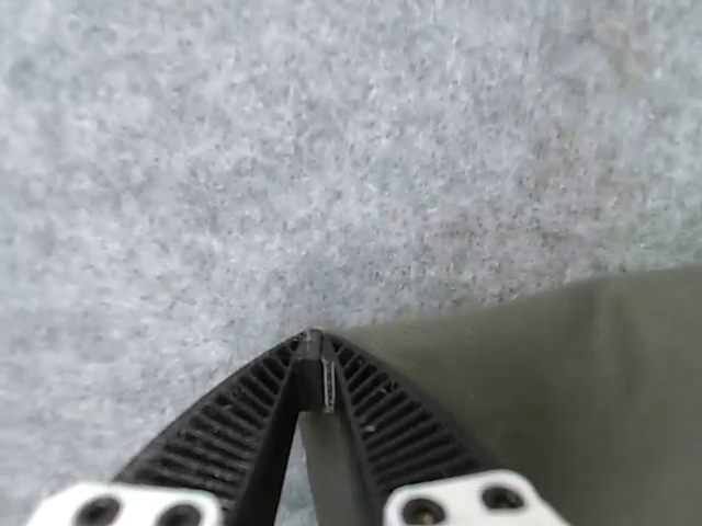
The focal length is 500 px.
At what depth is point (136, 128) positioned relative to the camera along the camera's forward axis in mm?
113

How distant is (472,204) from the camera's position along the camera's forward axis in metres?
0.122

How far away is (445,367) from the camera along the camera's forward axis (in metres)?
0.122

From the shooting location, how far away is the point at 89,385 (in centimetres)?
12.1

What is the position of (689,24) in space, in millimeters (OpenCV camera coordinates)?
(85, -57, 121)

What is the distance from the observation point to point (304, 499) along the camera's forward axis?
0.412 feet

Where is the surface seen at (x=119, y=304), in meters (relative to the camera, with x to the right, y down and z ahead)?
(-0.052, 0.011, 0.118)

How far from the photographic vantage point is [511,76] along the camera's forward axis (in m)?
0.119

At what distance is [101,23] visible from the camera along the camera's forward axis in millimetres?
109

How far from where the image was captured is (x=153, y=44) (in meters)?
0.111

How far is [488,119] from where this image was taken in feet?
0.392

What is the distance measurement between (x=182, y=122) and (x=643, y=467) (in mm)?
140

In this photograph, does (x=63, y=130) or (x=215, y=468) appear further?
(x=63, y=130)

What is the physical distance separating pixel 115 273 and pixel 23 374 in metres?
0.033

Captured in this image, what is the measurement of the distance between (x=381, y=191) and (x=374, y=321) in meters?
0.032

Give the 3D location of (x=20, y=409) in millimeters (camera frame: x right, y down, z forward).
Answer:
(-77, 36, 120)

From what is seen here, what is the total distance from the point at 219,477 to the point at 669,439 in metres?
0.112

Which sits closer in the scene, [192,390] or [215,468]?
[215,468]

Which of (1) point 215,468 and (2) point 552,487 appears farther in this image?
(2) point 552,487

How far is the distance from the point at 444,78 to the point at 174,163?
0.065 meters

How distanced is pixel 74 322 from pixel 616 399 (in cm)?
13.2
